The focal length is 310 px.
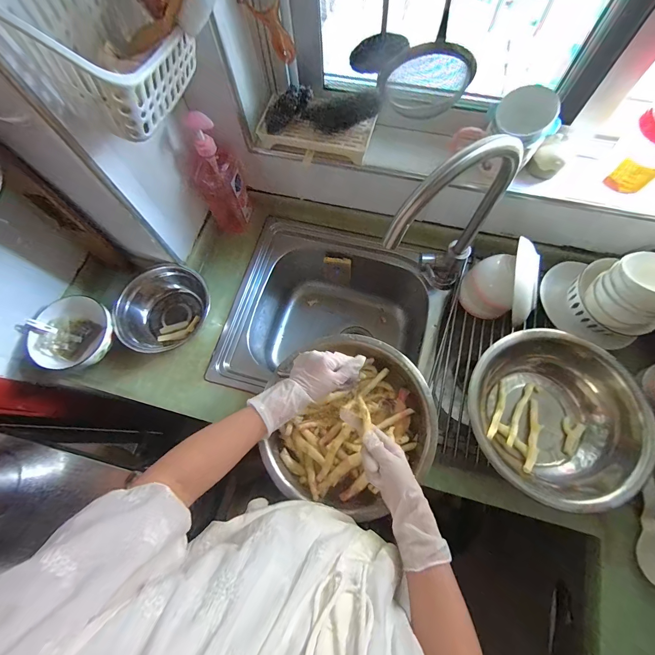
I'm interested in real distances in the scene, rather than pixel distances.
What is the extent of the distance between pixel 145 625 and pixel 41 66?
543 millimetres

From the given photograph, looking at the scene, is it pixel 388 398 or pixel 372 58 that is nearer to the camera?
pixel 372 58

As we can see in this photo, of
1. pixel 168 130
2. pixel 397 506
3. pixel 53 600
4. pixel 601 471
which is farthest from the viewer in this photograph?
pixel 168 130

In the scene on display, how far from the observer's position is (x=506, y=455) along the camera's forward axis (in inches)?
22.68

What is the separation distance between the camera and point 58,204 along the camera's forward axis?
62.8cm

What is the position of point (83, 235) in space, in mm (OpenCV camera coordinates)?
(-544, -206, 703)

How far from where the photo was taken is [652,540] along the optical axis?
0.52 m

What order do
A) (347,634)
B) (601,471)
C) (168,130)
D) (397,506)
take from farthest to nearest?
(168,130) → (601,471) → (397,506) → (347,634)

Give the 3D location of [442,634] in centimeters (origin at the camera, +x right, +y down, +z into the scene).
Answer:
(12.6, 33.7, 34.5)

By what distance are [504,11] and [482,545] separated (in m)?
1.34

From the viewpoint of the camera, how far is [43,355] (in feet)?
2.08

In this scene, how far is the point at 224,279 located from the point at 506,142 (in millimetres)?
604

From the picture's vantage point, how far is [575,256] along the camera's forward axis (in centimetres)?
68.8

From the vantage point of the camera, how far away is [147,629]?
0.649 ft

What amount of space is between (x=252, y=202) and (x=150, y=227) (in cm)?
25.0

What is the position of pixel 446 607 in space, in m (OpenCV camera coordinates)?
(0.136, 0.318, 0.358)

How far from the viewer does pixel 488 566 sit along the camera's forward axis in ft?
2.27

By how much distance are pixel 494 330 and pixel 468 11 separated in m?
0.87

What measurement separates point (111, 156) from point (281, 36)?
36.0 cm

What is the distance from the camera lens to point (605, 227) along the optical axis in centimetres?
57.8

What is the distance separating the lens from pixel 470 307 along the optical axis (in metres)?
0.66

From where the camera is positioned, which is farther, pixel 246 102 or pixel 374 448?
pixel 246 102

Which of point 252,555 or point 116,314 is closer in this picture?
point 252,555
